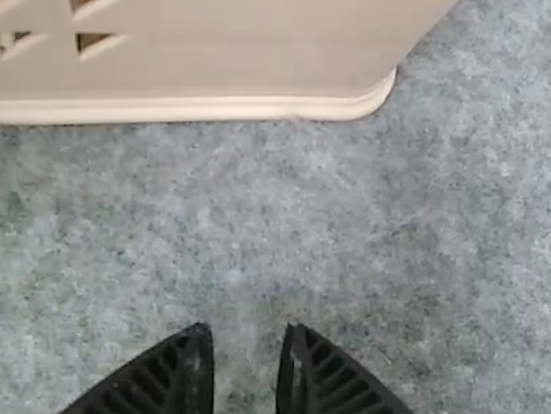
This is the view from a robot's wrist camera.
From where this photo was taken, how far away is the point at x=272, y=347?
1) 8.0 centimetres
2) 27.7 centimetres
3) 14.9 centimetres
3
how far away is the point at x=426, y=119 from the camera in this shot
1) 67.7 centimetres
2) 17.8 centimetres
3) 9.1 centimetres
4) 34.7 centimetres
2
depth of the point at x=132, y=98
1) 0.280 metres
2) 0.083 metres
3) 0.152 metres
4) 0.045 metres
3
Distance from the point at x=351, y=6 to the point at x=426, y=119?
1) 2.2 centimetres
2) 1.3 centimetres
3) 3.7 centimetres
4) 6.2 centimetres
4
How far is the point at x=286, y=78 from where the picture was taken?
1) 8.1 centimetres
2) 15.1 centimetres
2
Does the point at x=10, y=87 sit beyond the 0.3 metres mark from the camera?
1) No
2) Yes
1
